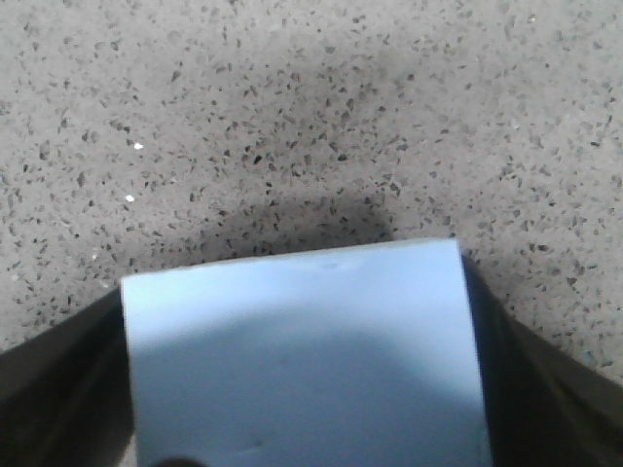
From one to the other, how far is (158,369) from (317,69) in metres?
0.10

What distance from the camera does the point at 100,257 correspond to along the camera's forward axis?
0.14m

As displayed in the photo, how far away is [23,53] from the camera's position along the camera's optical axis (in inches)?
5.73

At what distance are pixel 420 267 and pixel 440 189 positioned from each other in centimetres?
6.6

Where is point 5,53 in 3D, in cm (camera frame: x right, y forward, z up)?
(-9.3, 14.6, 4.8)

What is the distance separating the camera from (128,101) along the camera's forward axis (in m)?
0.14

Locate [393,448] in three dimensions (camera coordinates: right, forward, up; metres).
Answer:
(0.013, 0.079, -0.039)

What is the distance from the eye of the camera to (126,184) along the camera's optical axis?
0.14 metres

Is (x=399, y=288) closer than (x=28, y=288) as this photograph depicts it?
Yes

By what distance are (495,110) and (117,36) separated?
0.12m

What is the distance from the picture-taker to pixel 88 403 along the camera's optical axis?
0.241 feet

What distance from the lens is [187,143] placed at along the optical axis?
14.3cm

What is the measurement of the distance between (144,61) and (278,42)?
41mm

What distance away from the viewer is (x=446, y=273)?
0.08m

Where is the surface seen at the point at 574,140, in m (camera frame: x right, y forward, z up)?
(0.079, 0.144, 0.021)

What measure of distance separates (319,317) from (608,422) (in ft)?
0.14

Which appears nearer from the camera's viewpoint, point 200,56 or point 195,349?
point 195,349

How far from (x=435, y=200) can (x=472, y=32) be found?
0.05m

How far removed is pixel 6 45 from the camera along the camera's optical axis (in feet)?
0.48

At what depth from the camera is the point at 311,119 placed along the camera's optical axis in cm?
14.4
